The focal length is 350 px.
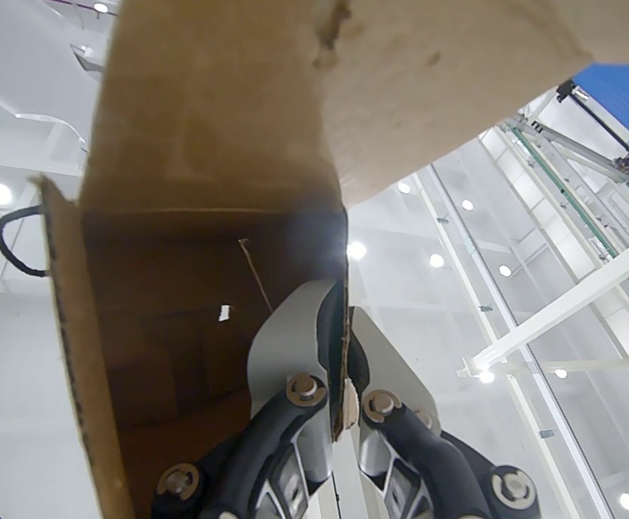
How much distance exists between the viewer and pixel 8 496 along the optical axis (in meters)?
4.05

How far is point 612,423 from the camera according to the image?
152.64 inches

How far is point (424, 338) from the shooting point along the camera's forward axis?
455.3 centimetres

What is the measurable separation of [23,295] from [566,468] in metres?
8.25

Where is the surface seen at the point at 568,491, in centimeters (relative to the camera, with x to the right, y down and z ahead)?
(280.0, 251.6, 316.5)

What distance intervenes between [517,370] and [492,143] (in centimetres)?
497.3

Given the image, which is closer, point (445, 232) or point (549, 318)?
point (549, 318)

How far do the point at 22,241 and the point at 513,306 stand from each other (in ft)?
26.16

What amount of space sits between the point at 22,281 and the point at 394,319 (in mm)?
5967

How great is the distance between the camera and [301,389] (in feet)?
0.30

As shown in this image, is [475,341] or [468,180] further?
[468,180]

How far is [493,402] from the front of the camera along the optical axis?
4033 mm

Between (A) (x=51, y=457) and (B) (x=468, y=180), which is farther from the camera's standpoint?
(B) (x=468, y=180)

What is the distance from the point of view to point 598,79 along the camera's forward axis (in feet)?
9.10

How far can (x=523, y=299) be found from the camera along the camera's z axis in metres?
4.74

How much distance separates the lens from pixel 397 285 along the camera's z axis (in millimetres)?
5081

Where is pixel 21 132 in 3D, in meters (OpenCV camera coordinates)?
(-5.674, -2.457, 7.175)
